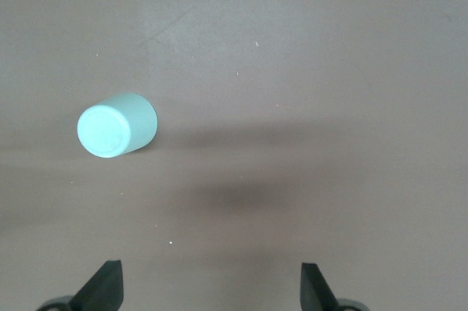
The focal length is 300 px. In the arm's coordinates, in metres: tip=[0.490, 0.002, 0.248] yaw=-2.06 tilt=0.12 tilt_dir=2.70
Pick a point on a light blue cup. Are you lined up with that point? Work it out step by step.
Light blue cup: at (117, 126)
Spot straight below the gripper: (223, 159)
Offset right in the picture: about -0.107 m
Offset up in the picture: about 0.057 m
Picture right, in the arm's axes = (cos(yaw), sin(yaw)) = (cos(-2.06), sin(-2.06)) = (-0.470, -0.883)
Picture up, in the arm's axes = (-sin(yaw), cos(yaw)) = (0.883, -0.470)
Move = offset right * picture right + offset up * picture up = -0.107 * (-0.470, -0.883) + 0.057 * (0.883, -0.470) = (0.101, 0.068) m
Goal = tip + move = (0.490, 0.002) + (0.101, 0.068) = (0.591, 0.070) m
Length of the move = sqrt(0.101^2 + 0.068^2) = 0.122 m
Lined up (within 0.02 m)? 0.122 >= 0.02, so no
